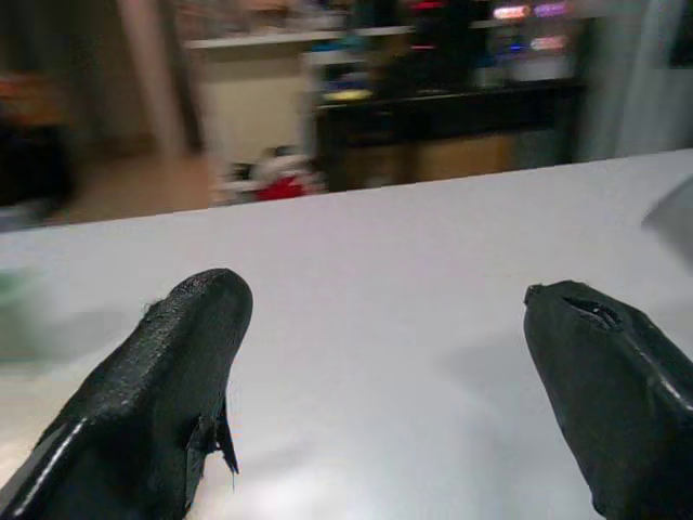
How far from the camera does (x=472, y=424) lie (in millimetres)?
305

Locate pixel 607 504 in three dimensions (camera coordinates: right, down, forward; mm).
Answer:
(43, 41, 74)

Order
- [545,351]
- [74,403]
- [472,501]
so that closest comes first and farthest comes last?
1. [74,403]
2. [545,351]
3. [472,501]

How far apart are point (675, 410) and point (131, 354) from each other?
0.081 metres

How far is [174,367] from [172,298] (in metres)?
0.020

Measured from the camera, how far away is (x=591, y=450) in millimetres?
78

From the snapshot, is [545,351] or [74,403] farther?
[545,351]

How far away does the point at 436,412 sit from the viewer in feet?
1.046

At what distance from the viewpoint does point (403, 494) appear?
0.264 meters

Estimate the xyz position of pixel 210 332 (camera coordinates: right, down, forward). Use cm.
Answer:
(-2.5, 1.2, 7.8)

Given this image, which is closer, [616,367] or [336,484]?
[616,367]

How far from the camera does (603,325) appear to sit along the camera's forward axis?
0.075 metres

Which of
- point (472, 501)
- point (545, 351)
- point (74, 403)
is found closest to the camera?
point (74, 403)

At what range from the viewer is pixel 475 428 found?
11.88 inches

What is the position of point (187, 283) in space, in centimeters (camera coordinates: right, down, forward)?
(-3.3, 0.4, 8.9)

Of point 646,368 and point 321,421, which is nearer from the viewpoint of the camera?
point 646,368

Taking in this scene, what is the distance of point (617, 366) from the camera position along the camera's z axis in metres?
0.071

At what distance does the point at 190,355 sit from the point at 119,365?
0.010 metres

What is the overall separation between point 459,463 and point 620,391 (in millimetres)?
236

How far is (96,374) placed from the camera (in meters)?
0.067

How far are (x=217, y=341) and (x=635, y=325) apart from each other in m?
0.072

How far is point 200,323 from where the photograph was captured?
0.244ft
